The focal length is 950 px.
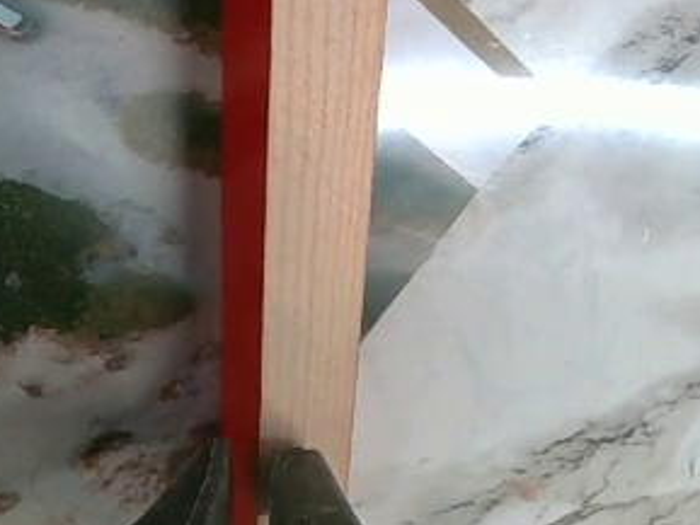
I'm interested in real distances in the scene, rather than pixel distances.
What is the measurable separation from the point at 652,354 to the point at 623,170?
0.045 metres

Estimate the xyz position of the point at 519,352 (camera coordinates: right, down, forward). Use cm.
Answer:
(3.3, 1.8, 18.8)

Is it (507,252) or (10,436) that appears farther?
(507,252)

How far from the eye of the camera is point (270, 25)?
0.399ft

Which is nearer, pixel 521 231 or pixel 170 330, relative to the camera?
pixel 170 330

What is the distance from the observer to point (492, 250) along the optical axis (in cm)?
17.5

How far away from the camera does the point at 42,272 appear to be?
0.445ft

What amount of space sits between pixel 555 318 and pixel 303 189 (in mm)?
75

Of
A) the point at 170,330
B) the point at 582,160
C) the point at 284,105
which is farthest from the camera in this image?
the point at 582,160

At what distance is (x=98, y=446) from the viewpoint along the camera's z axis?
15.0 cm

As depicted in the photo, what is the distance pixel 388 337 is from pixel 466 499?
0.048 metres

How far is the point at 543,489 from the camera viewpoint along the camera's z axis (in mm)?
207

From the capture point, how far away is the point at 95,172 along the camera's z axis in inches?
5.25

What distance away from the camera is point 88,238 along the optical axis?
137mm

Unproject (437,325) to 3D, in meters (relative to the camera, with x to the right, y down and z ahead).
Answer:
(0.016, 0.012, 0.176)

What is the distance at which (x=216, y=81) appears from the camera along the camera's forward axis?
136 mm

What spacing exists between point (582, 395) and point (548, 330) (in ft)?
0.068

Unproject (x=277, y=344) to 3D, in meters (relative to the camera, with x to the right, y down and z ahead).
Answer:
(-0.011, 0.012, 0.140)

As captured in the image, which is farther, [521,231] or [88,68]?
[521,231]

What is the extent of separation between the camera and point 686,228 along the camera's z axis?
0.193 meters

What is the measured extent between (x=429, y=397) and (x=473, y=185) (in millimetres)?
43

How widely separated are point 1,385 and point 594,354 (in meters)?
0.117

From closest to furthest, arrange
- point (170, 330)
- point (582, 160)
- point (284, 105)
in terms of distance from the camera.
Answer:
point (284, 105)
point (170, 330)
point (582, 160)
